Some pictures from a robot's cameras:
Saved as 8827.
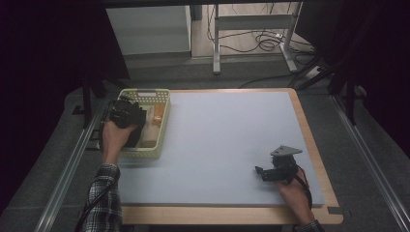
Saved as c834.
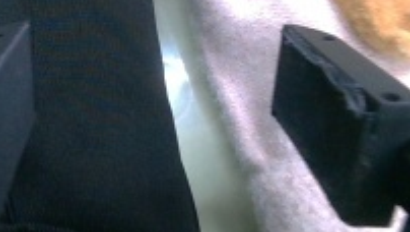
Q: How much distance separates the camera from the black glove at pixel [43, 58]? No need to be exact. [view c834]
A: 0.13 m
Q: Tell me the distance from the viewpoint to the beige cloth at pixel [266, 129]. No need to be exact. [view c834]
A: 0.14 m
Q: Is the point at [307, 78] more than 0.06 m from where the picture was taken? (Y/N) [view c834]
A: Y
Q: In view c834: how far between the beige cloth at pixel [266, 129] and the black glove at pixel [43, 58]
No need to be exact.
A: 0.07 m
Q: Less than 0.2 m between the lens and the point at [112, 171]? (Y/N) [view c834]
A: Y
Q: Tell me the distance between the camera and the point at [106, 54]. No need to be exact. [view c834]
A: 0.13 m
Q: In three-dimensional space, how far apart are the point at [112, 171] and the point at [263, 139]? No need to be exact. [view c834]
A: 0.05 m
